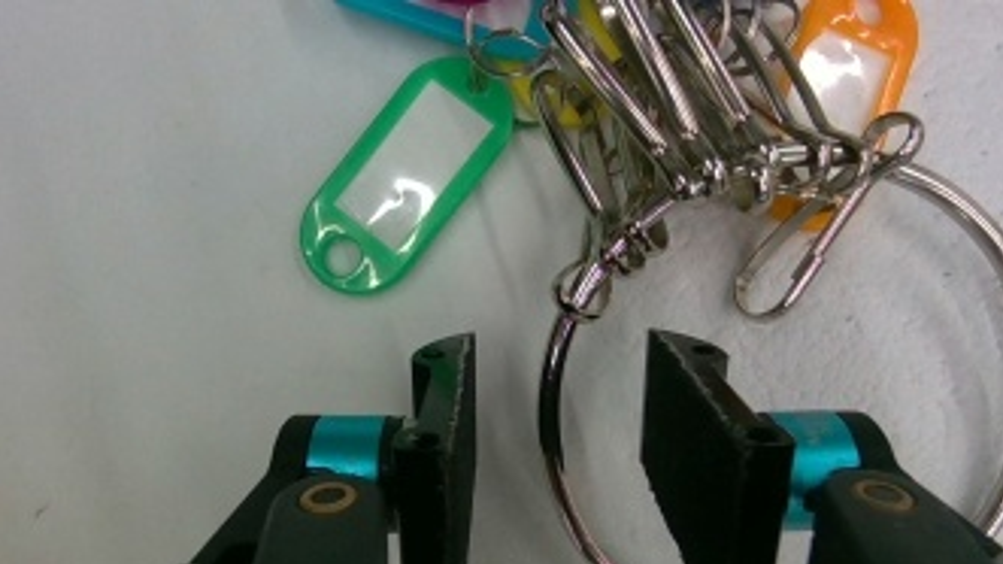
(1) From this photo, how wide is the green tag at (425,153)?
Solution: 21 millimetres
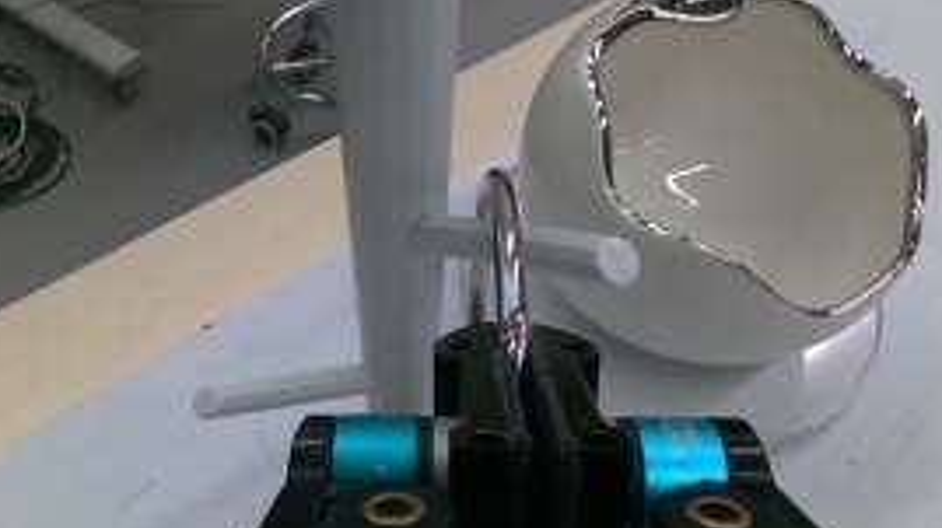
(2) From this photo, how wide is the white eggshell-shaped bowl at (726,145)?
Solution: 122 millimetres
